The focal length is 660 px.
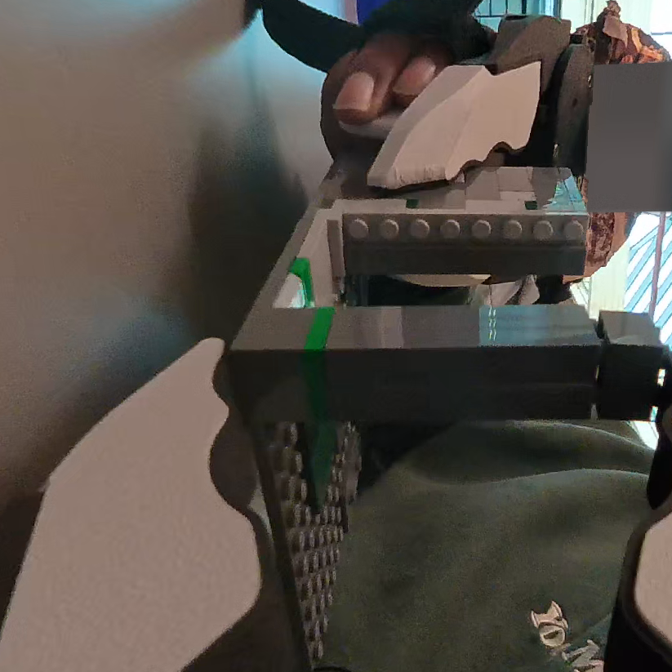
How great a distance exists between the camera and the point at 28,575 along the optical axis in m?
0.08

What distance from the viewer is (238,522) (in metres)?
0.08

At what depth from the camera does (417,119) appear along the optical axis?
7.50 inches

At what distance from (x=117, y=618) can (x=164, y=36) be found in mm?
195

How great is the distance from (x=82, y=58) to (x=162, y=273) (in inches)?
2.33

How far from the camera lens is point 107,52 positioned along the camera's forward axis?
19.0 cm

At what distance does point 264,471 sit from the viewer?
0.13 meters

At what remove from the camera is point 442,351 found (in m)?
0.12

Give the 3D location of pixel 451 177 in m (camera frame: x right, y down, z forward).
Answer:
(0.036, -0.045, 0.193)

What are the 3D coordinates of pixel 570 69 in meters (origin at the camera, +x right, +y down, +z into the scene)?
(0.091, -0.099, 0.243)

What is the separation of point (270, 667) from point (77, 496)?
3.5 cm

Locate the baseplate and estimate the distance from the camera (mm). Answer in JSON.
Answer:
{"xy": [307, 537], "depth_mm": 156}

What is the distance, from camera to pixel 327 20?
0.946ft

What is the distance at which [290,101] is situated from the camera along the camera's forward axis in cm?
37.2

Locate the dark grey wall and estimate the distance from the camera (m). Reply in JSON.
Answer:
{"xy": [438, 355], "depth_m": 0.116}

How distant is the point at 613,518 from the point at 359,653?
0.549ft
